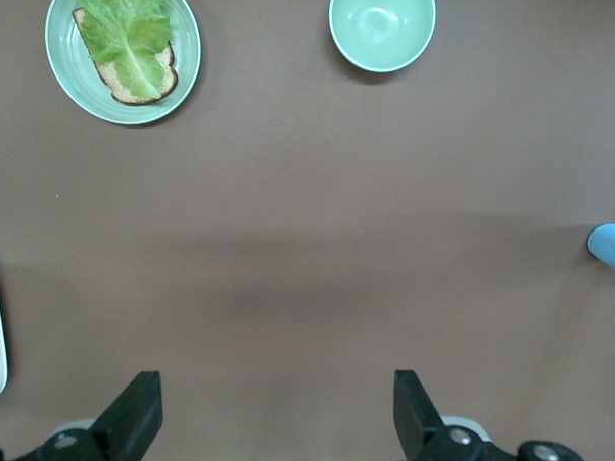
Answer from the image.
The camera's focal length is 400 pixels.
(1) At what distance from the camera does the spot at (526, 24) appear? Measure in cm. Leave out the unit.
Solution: 54.6
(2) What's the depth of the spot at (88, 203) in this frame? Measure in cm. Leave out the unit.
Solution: 57.1
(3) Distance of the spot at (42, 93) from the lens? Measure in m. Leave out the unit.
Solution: 0.539
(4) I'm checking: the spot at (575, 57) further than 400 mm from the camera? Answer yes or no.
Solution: yes
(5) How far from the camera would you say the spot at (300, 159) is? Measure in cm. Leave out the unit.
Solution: 57.1
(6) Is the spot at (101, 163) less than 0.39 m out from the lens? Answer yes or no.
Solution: no
